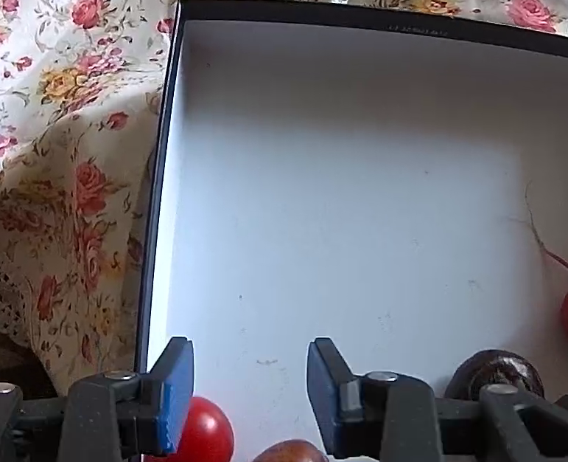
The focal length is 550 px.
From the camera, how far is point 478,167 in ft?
0.796

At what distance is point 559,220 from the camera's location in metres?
0.238

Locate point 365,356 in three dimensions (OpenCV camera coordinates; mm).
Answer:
(34, 52, 221)

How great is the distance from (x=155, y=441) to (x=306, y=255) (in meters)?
0.140

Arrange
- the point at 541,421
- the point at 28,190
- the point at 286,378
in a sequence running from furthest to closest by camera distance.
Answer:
the point at 28,190, the point at 286,378, the point at 541,421

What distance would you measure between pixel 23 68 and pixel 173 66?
0.165 meters

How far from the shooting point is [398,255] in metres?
0.232

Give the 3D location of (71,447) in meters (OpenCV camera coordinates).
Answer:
(-0.031, 0.032, 0.072)

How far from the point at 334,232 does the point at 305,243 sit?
0.013 m

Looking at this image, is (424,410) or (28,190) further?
(28,190)

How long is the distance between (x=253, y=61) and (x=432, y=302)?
132 mm

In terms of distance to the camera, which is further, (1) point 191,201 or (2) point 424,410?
(1) point 191,201

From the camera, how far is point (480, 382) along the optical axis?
0.203 meters

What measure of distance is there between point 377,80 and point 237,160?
74 millimetres

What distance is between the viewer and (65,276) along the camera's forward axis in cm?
27.8

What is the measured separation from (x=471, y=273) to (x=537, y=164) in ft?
0.213

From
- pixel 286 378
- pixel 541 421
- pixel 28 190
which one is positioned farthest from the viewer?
pixel 28 190

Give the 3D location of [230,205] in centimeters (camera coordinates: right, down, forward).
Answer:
(-2.3, -1.1, 23.3)

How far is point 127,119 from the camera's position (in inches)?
9.58

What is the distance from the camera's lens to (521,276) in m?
0.232

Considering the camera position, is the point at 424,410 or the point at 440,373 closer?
the point at 424,410

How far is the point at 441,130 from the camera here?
0.805ft

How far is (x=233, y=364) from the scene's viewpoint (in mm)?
218
